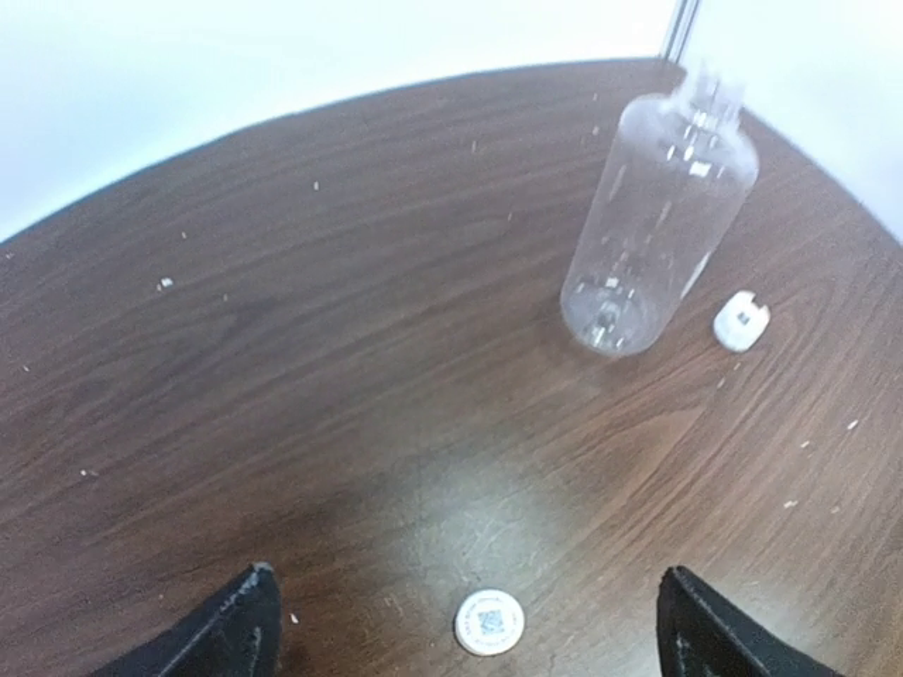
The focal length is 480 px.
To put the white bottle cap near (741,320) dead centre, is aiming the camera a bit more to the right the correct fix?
yes
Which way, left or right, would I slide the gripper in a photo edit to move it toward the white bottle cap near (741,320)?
right
